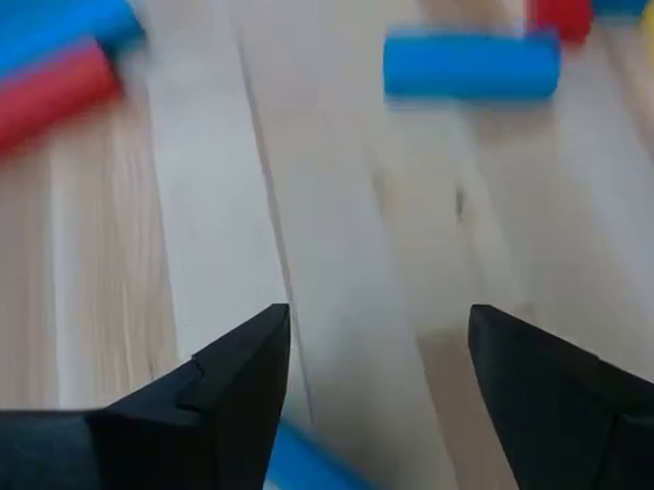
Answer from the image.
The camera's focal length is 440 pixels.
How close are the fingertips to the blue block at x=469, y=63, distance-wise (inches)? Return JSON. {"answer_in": 5.3}
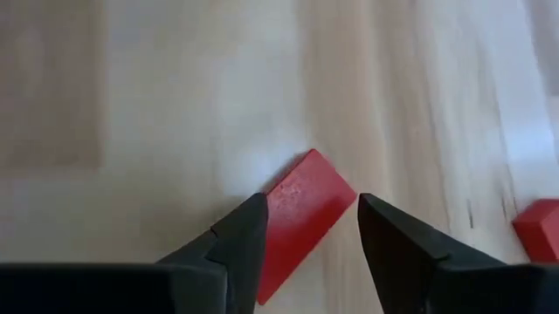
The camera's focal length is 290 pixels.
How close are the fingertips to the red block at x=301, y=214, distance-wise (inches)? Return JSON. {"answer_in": 0.5}
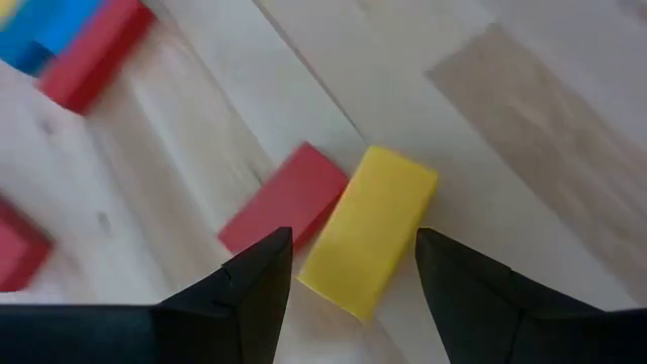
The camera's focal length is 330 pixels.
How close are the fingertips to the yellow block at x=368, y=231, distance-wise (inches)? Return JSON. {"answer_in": 0.5}
